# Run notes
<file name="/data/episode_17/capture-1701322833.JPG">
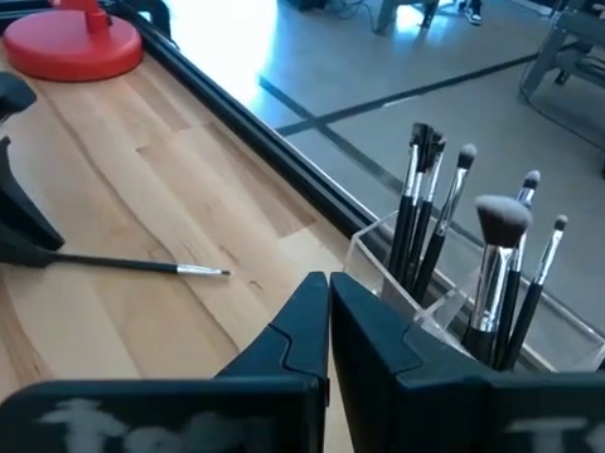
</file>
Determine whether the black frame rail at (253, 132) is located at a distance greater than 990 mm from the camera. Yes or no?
No.

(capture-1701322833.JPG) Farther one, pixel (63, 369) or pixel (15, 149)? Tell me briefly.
Pixel (15, 149).

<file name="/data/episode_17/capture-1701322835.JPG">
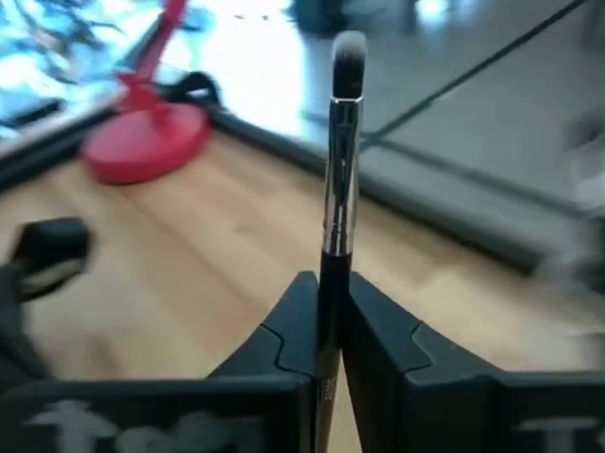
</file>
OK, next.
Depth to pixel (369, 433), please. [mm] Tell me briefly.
Maybe 78 mm.

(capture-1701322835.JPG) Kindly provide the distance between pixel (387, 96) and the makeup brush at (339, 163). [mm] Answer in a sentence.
The distance is about 2410 mm.

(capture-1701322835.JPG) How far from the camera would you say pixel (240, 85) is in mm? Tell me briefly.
About 2814 mm.

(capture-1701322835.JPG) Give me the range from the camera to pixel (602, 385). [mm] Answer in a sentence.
I'd say 35 mm.

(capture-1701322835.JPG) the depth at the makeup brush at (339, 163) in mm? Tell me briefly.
Roughly 82 mm from the viewpoint.

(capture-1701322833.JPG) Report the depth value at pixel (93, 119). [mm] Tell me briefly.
Somewhere near 399 mm.

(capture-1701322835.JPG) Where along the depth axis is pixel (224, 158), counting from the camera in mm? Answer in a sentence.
That's 454 mm.

